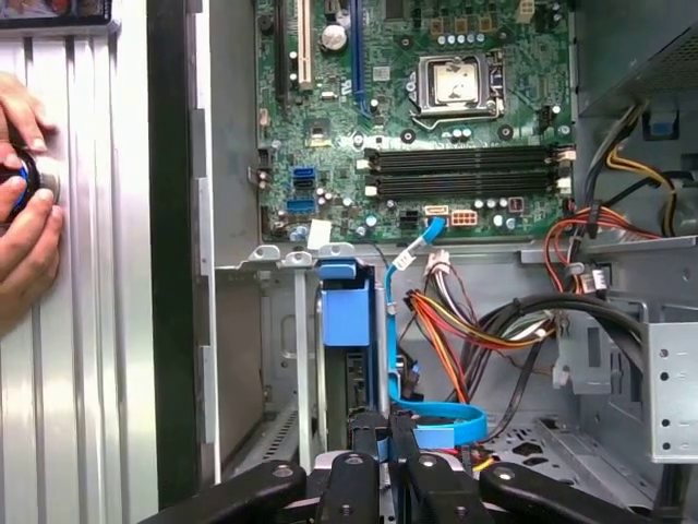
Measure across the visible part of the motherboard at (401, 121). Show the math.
Actual size ≈ 24.9 cm
Edge pixels: (259, 121), (572, 121)
Apparent size = 572 − 259 = 313 px
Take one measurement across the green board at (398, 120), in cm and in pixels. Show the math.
Actual size ≈ 24.8 cm
Edge pixels: (260, 122), (572, 118)
Apparent size = √((572 − 260)² + (122 − 118)²) = 312 px
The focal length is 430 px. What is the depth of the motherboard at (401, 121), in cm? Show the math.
Depth = focal length × actual size / apparent size = 430 × 24.9 / 313 = 34.2 cm
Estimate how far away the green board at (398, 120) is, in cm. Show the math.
Depth = focal length × actual size / apparent size = 430 × 24.8 / 312 = 34.2 cm
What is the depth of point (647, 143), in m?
0.34
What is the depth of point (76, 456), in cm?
38.7
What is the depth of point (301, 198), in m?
0.35
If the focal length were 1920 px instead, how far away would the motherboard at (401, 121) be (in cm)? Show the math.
Depth = focal length × actual size / apparent size = 1920 × 24.9 / 313 = 152.7 cm
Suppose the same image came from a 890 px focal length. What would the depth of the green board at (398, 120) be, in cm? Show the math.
Depth = focal length × actual size / apparent size = 890 × 24.8 / 312 = 70.7 cm
